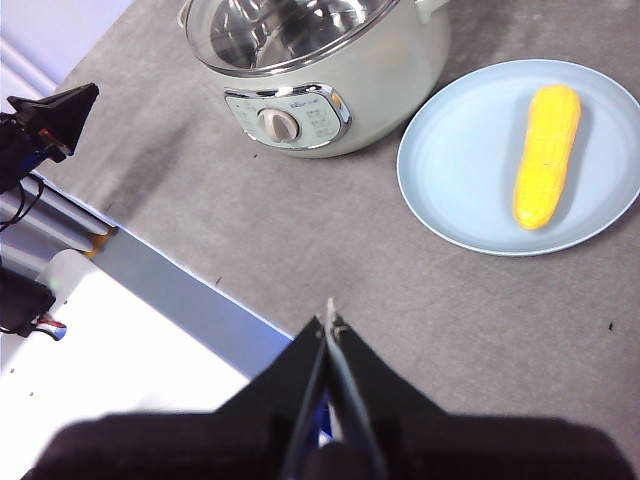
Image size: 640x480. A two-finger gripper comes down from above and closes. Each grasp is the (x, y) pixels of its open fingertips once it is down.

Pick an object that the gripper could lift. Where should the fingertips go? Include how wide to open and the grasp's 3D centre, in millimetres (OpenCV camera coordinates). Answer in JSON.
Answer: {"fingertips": [[509, 162], [583, 170]], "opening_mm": 57, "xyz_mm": [182, -60, 380]}

